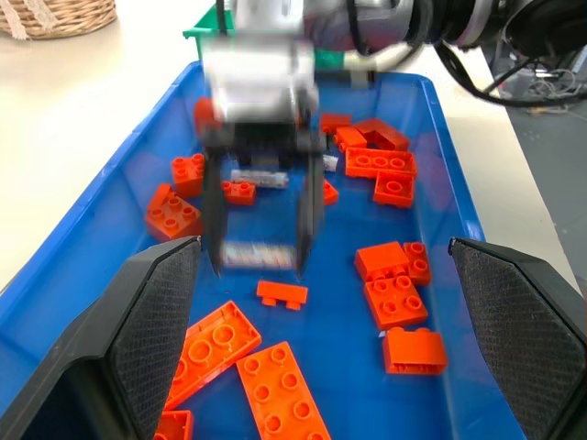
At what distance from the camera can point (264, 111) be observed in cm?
17.0

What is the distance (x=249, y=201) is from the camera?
0.282m

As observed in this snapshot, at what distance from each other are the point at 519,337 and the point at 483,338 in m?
0.014

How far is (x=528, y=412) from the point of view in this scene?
67 mm

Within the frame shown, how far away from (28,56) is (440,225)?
0.582 m

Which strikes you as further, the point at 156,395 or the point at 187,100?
the point at 187,100

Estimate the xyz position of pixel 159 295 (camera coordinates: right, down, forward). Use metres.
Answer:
(-0.026, 0.014, 0.071)

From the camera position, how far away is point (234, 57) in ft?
0.513

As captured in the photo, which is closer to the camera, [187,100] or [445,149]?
[445,149]

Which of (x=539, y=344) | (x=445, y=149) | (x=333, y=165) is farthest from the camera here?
(x=333, y=165)

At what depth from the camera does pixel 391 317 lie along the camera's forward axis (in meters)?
0.210

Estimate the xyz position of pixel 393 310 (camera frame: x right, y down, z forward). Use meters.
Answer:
(0.061, 0.052, 0.211)

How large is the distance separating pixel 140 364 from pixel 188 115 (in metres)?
0.304

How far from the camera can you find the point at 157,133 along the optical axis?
278 mm

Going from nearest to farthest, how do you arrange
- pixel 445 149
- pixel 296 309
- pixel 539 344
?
pixel 539 344 → pixel 296 309 → pixel 445 149

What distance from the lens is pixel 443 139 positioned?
261mm

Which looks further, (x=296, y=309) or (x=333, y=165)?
(x=333, y=165)

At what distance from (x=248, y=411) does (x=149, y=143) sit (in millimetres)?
195

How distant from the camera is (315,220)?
20.3 cm

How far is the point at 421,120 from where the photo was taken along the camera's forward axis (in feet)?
1.016

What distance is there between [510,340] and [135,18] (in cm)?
73.1

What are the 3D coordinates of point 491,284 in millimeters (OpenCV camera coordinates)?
(45, 14, 81)

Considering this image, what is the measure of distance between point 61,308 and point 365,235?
0.194 metres
